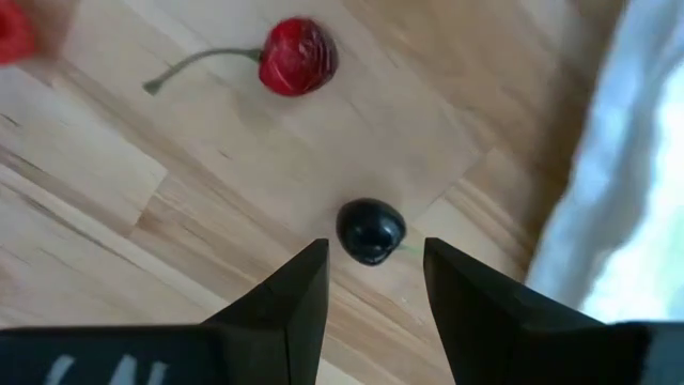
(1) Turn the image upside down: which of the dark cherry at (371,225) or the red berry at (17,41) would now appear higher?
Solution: the dark cherry
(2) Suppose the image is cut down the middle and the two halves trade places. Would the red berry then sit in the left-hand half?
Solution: no
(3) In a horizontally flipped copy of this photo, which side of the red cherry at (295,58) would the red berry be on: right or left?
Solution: right
